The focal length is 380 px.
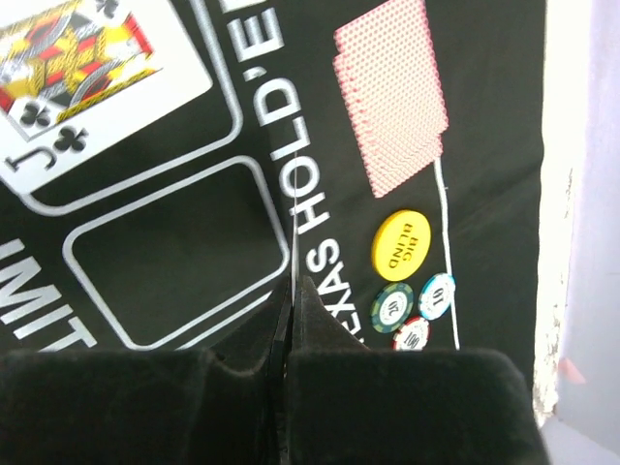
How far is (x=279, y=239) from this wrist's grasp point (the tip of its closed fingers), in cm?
6.5

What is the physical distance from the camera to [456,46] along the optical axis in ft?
0.787

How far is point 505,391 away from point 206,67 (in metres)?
0.170

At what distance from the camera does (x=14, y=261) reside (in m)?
0.147

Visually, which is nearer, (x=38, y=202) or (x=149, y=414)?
(x=149, y=414)

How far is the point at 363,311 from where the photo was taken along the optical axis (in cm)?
26.5

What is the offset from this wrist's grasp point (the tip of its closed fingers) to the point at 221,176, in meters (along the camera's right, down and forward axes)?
(-0.038, -0.047, 0.033)

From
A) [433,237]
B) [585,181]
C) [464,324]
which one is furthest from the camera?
[585,181]

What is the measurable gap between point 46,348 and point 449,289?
271mm

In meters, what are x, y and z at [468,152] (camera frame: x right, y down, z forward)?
(0.113, -0.060, 0.276)

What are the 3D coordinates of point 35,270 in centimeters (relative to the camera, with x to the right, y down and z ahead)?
(-11.2, 1.4, 15.1)

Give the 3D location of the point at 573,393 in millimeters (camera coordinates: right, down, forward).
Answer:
(376, 228, 540)

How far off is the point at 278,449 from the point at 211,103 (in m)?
0.145

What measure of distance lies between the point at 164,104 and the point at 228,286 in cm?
9.4

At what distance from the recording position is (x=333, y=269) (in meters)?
0.239

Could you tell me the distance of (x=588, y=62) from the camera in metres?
0.331

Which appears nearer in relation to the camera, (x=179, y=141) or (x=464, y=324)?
(x=179, y=141)

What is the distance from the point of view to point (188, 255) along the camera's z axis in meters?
0.185

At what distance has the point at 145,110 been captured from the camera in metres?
0.156

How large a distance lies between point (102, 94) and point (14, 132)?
33 millimetres

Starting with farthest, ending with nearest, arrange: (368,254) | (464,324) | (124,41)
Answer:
(464,324) → (368,254) → (124,41)

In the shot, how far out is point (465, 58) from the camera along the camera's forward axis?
9.70 inches

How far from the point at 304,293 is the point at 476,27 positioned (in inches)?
8.77

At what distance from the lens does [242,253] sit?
0.200 metres

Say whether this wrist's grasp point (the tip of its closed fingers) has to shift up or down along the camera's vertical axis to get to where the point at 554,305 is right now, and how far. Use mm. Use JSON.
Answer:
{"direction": "down", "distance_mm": 64}

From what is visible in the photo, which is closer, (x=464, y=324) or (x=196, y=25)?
(x=196, y=25)

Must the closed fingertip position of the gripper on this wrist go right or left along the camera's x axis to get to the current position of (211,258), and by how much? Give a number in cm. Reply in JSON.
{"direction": "left", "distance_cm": 4.5}
